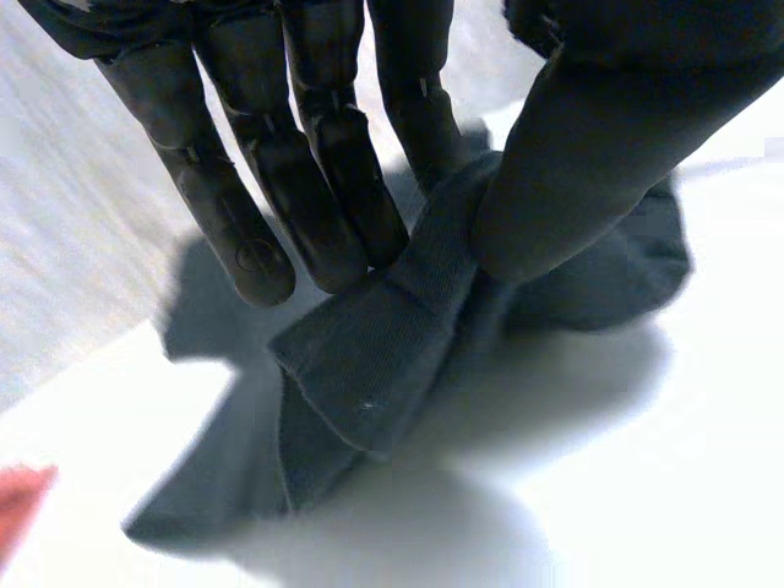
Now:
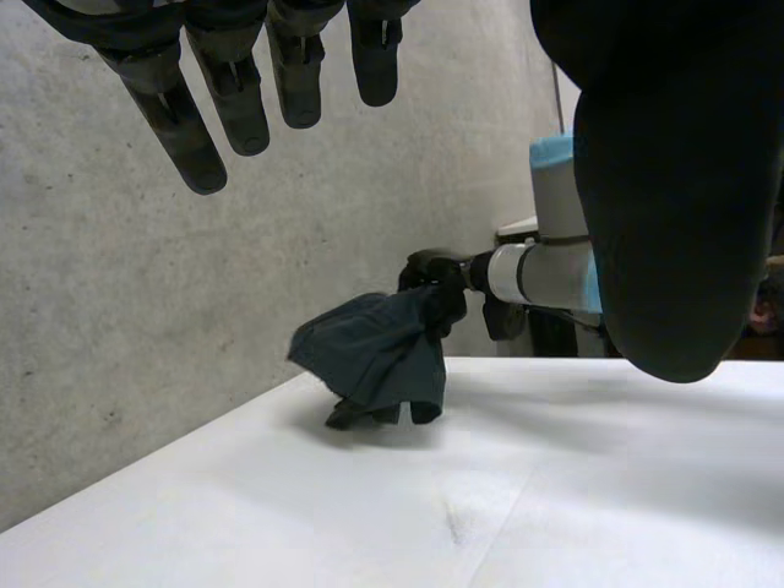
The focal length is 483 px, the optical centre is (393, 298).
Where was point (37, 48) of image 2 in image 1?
out of view
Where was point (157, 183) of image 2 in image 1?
out of view
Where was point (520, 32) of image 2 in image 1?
out of view
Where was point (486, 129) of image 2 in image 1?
out of view
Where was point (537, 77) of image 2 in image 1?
out of view
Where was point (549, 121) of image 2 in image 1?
out of view
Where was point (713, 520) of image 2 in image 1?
out of view
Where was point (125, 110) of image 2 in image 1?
out of view
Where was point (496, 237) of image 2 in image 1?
out of view
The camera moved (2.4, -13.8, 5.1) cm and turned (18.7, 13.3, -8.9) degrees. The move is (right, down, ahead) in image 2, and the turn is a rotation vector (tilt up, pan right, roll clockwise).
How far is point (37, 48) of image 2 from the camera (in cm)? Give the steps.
In image 1: out of view, so can't triangulate
Estimated depth ≈ 61.5 cm
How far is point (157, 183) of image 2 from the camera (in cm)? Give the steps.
In image 1: out of view, so can't triangulate
Estimated depth ≈ 73.6 cm
